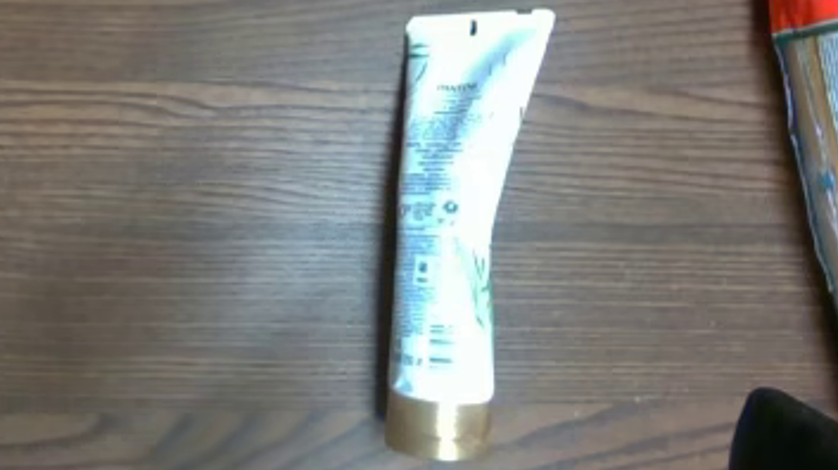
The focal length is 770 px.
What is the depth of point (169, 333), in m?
0.38
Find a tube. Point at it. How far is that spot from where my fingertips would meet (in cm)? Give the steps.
Where the fingertips would meet: pixel (306, 431), depth ≈ 9.5 cm
Tube: pixel (475, 51), depth ≈ 37.3 cm
Ahead = object depth − fingertip depth = 37.3 − 9.5 = 27.8 cm
Right of the fingertips ≈ 7.9 cm
Down from the fingertips ≈ -8.6 cm
Total distance = √(ahead² + right² + down²) = √(27.8² + 7.9² + (-8.6)²) = 30.2 cm
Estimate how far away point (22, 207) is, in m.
0.38
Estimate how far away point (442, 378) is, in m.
0.34
